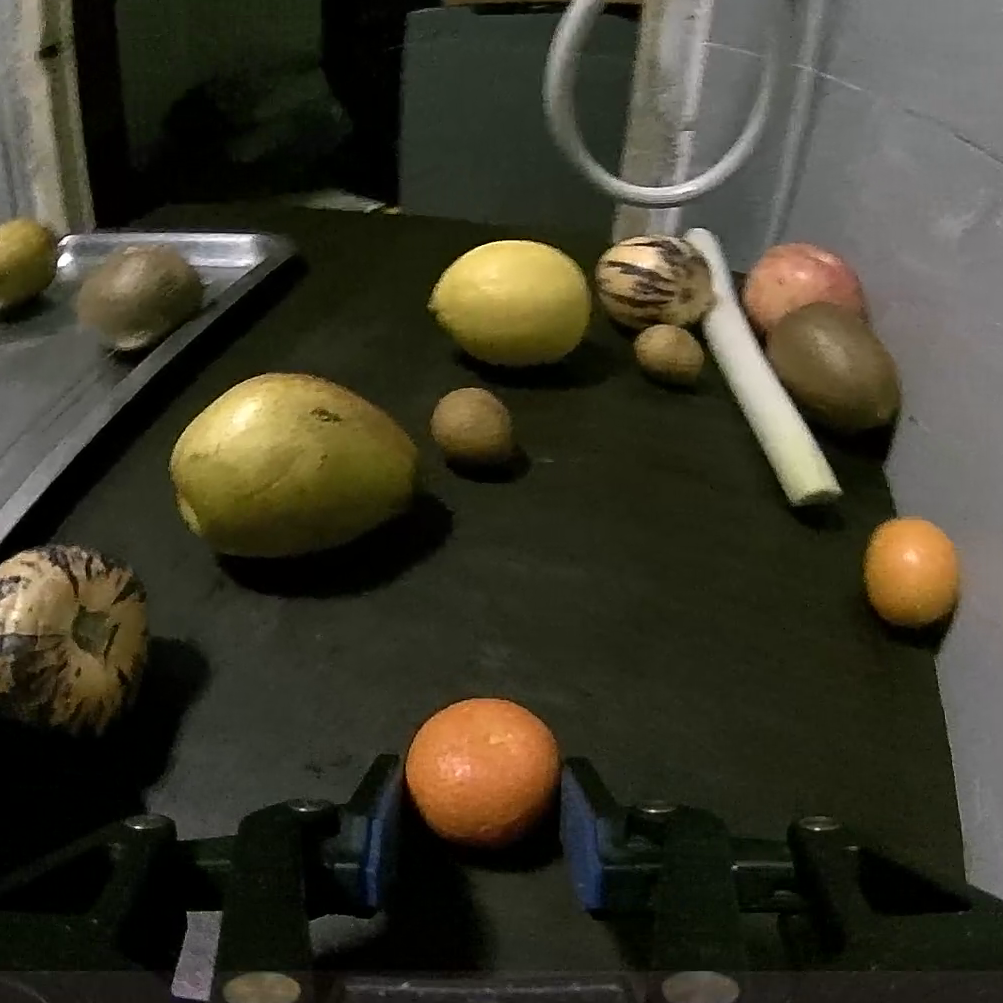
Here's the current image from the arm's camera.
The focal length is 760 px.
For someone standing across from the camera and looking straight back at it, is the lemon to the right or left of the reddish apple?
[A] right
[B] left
A
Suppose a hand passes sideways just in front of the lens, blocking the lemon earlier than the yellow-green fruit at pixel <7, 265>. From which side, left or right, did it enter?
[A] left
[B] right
B
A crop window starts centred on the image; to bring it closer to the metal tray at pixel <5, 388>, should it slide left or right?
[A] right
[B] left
B
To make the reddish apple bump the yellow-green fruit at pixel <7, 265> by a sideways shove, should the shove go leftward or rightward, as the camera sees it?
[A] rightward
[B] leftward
B
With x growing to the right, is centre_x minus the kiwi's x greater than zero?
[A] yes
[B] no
A
